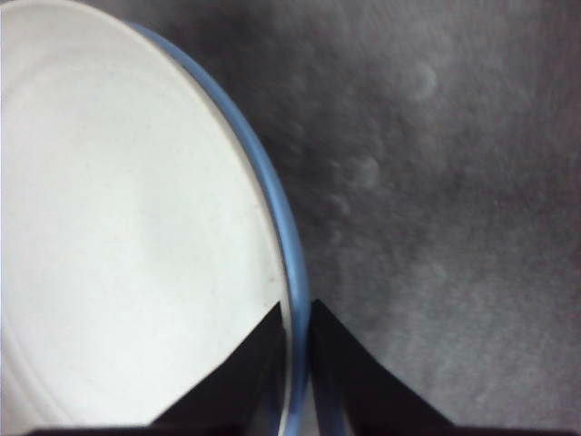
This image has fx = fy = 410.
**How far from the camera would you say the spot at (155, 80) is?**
0.128 metres

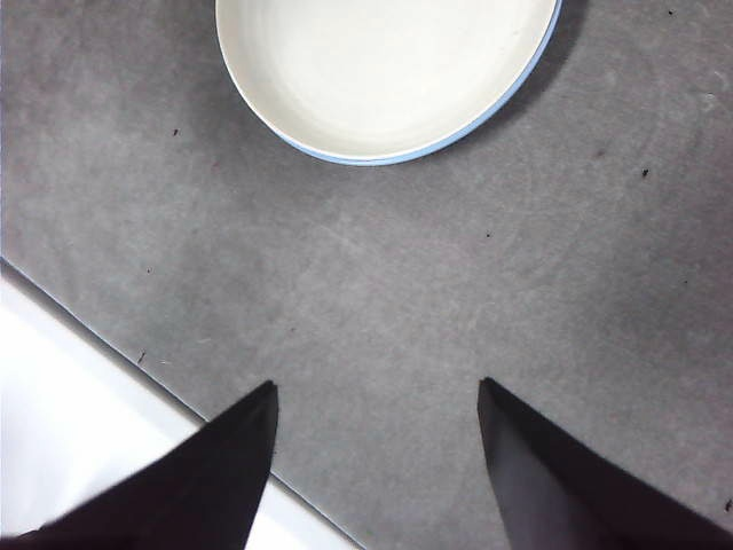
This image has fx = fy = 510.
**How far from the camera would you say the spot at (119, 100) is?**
0.387 metres

